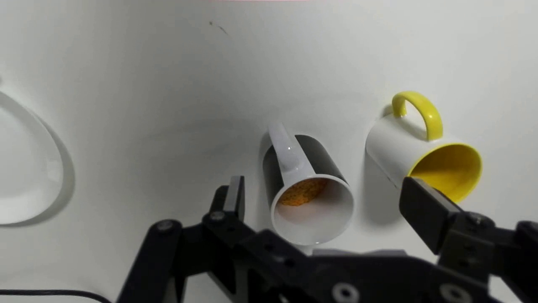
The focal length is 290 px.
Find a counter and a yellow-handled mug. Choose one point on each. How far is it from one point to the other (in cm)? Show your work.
Counter: pixel (168, 84), depth: about 31.6 cm
Yellow-handled mug: pixel (395, 147), depth: about 31.6 cm
Gap in the image plane: about 25.9 cm
Depth gap = 31.6 - 31.6 = 0.0 cm
Straight-line distance = sqrt(gap in the image plane^2 + depth gap^2) = sqrt(25.9^2 + 0.0^2) = 25.9 cm
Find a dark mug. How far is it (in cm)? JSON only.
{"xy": [323, 166], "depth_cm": 28.7}
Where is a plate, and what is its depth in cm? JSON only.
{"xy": [25, 168], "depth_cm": 34.0}
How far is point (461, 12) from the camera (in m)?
0.314
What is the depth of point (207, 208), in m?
0.395
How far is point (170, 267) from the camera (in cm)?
8.7
